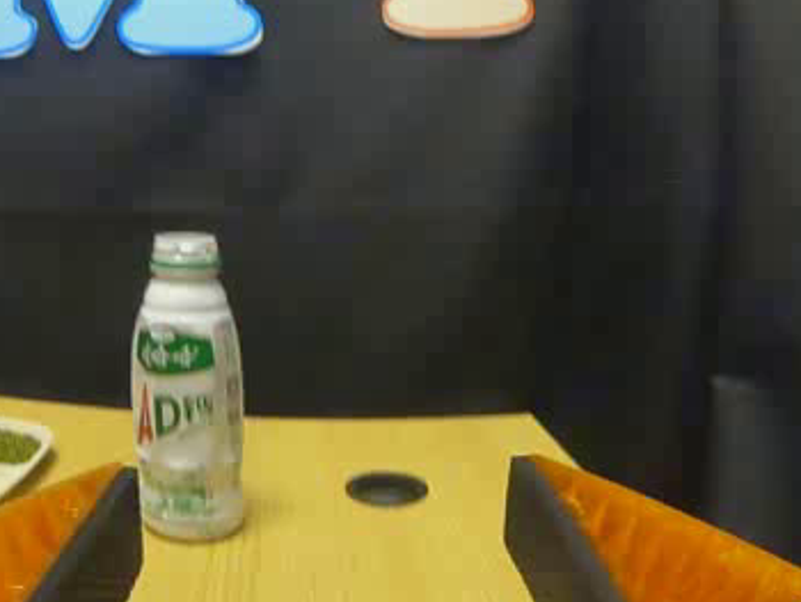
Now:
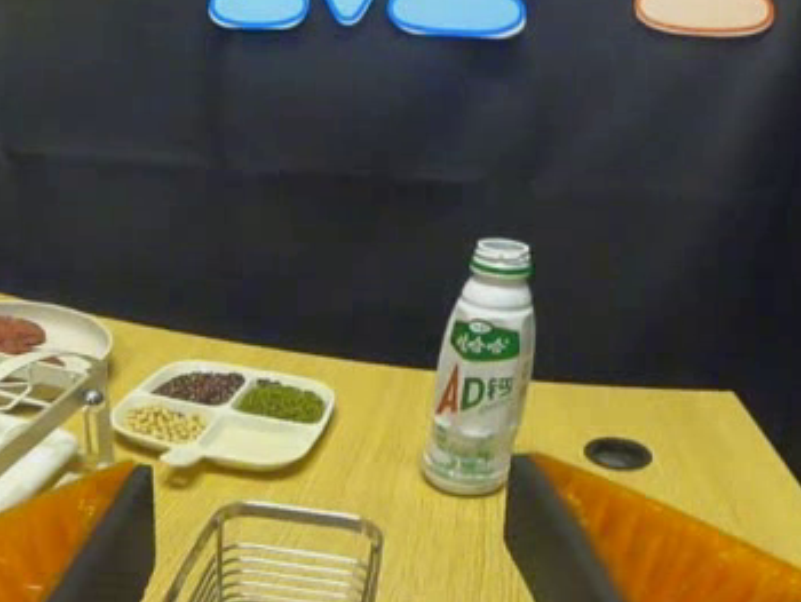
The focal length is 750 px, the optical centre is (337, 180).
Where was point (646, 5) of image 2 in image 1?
[394, 9]
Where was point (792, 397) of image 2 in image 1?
[614, 414]
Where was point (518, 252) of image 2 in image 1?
[200, 244]
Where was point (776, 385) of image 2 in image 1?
[590, 403]
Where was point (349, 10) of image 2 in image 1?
[78, 33]
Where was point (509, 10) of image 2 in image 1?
[244, 23]
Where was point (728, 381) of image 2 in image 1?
[525, 403]
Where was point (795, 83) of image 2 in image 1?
[564, 81]
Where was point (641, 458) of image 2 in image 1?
[416, 492]
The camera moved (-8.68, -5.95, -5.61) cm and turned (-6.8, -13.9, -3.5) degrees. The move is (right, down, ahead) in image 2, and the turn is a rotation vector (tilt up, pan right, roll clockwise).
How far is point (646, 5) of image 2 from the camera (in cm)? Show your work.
Match in image 1: (394, 9)
Lens distortion: too large to triangulate
Estimated depth ≈ 73.3 cm
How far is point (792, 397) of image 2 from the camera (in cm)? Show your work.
Match in image 1: (614, 414)
Lens distortion: too large to triangulate
Estimated depth ≈ 74.3 cm
